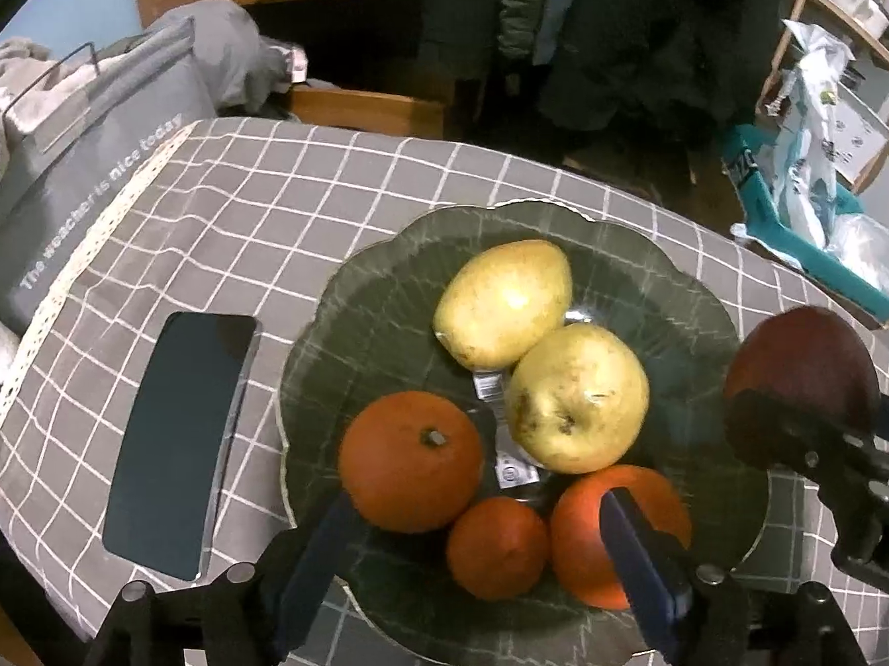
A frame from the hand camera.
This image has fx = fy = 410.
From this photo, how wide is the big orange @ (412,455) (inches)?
2.3 in
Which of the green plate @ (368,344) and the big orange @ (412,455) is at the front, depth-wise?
The big orange
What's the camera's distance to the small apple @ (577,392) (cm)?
15.1 cm
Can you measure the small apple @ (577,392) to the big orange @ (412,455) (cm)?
6.7 cm
